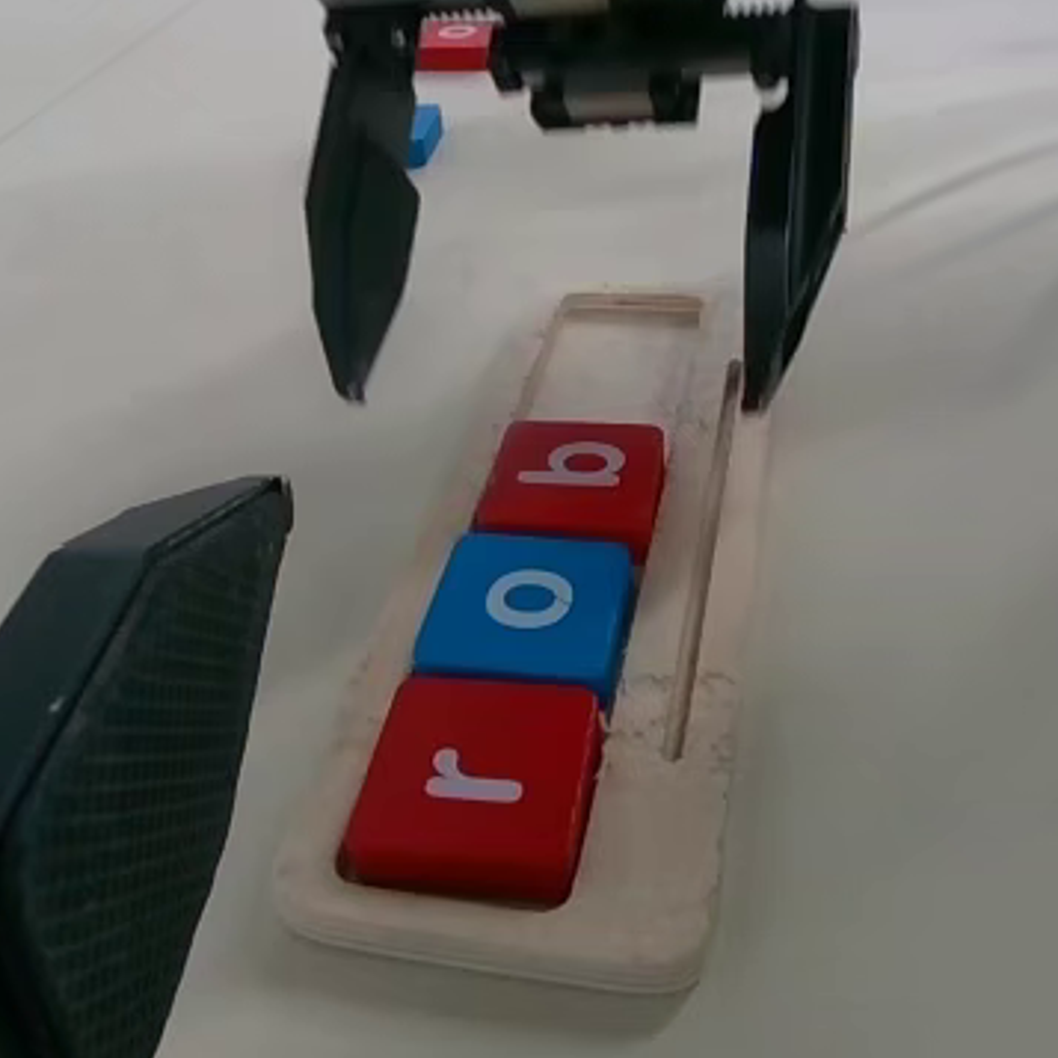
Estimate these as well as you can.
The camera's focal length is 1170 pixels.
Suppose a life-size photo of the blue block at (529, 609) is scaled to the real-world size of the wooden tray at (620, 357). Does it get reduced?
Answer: no
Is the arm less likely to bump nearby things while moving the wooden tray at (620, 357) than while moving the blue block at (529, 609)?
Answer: no
